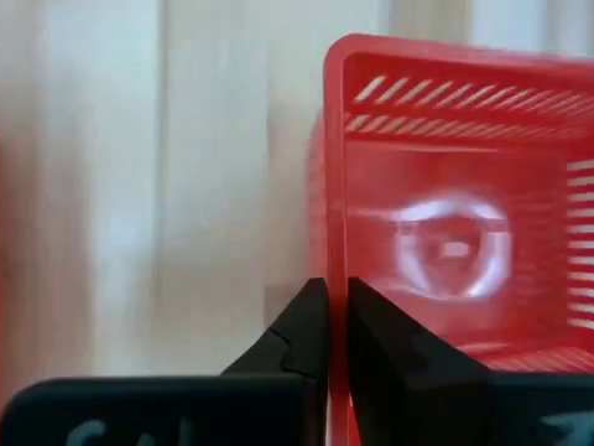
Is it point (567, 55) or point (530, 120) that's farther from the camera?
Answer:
point (567, 55)
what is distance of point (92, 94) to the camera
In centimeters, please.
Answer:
about 16.2 cm
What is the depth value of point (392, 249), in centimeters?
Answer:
about 17.5 cm
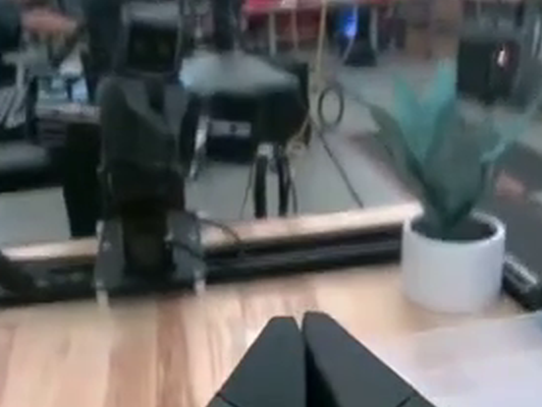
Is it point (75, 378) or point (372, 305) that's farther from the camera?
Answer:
point (372, 305)
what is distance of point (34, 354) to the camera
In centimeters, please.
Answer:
about 60.3 cm
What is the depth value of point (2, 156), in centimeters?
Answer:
about 109.1 cm
